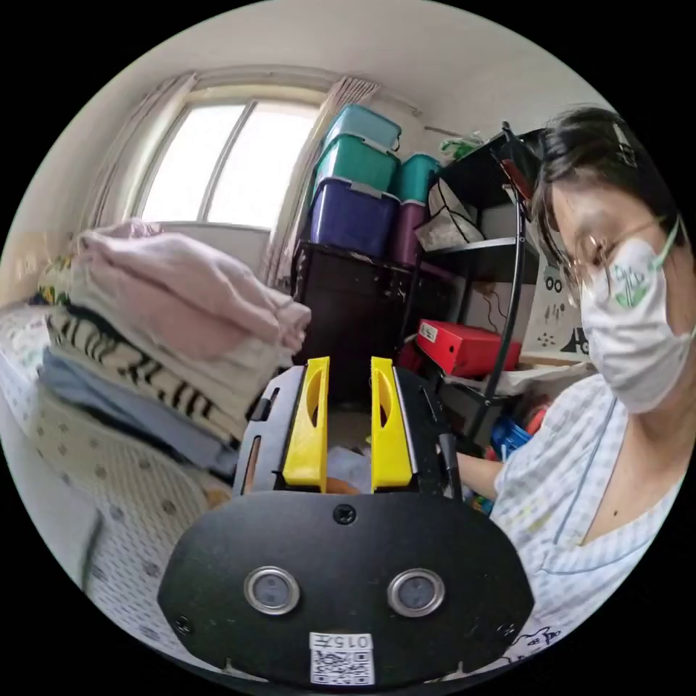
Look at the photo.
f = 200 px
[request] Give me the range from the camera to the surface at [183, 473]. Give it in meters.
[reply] approximately 0.195 m
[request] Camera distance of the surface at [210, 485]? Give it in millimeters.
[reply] approximately 213 mm
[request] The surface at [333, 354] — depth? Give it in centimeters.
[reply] approximately 154.5 cm
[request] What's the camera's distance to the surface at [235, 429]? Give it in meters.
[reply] approximately 0.278 m
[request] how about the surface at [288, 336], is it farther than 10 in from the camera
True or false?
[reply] true
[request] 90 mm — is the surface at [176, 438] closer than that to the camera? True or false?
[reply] false
